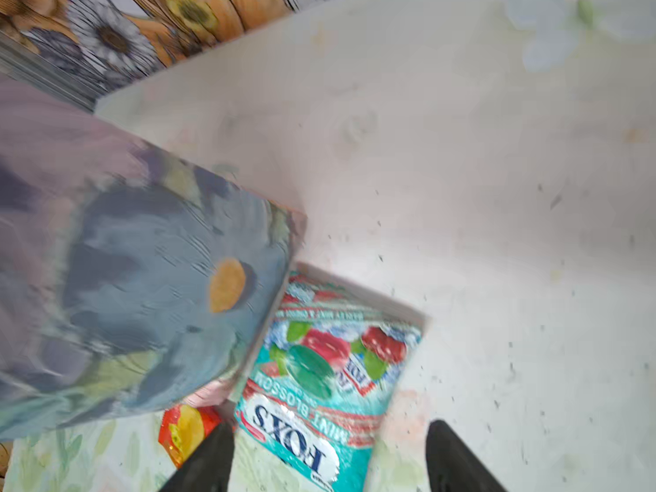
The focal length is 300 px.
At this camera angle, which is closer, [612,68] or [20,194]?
[20,194]

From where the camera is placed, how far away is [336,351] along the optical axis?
0.765 feet

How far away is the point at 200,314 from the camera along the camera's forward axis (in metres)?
0.188

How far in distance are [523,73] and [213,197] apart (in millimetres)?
261

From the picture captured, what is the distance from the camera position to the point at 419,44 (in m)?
0.301

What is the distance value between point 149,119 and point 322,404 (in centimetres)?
51.0

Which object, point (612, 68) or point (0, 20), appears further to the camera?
point (0, 20)

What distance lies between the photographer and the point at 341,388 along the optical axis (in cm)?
22.5

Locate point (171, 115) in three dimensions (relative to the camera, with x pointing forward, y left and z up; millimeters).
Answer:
(477, 244, 187)

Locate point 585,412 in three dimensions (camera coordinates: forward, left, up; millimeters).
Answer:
(179, -162, -98)

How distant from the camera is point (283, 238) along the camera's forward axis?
26.4 cm

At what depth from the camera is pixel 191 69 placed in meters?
0.481

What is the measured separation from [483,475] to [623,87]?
0.277m

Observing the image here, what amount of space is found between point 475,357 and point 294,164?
0.252 metres

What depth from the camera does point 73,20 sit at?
45.9cm

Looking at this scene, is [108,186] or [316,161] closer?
[108,186]

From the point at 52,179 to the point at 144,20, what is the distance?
0.449 meters

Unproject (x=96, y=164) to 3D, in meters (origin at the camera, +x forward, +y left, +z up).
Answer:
(0.137, 0.104, 0.034)

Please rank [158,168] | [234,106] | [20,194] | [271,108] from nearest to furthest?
1. [20,194]
2. [158,168]
3. [271,108]
4. [234,106]

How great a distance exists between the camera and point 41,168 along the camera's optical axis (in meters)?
0.123

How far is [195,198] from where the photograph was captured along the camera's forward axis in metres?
0.180

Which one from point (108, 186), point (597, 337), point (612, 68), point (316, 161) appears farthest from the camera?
point (316, 161)

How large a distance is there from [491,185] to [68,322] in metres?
0.278
